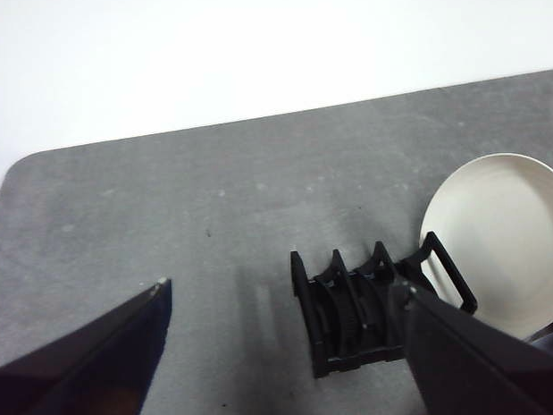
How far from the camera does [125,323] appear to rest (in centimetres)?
9.9

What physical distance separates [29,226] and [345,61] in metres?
0.628

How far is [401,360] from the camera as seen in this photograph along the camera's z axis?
46.3 cm

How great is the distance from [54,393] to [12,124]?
82.8 centimetres

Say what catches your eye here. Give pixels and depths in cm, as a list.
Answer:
- cream plate (494, 240): 46.4 cm

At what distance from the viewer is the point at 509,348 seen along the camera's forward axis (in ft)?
0.277

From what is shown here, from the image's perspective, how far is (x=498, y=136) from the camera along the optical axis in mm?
736

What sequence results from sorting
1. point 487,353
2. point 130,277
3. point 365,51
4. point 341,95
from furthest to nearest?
1. point 341,95
2. point 365,51
3. point 130,277
4. point 487,353

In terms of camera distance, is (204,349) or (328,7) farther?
(328,7)

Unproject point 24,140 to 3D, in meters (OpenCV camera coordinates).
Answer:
(-0.475, -0.126, 0.776)

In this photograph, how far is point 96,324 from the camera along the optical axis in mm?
98

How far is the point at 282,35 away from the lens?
0.732 m

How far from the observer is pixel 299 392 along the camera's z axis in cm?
44.5

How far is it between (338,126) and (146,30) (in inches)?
14.94

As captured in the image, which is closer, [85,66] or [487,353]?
[487,353]

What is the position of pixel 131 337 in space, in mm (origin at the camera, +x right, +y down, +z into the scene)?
(-36, 32, 101)

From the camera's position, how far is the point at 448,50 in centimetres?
81.8

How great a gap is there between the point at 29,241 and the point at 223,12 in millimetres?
480
